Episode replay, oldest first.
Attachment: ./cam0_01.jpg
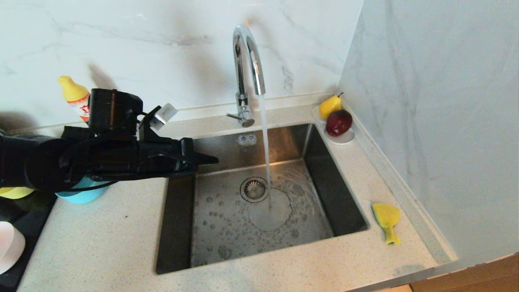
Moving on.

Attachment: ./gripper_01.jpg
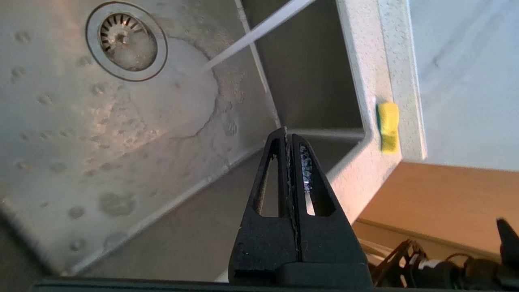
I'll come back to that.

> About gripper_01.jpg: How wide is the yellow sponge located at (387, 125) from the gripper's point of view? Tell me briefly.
Roughly 3.9 centimetres.
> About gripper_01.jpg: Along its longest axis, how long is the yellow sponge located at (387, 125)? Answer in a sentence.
It's 10.0 centimetres long.
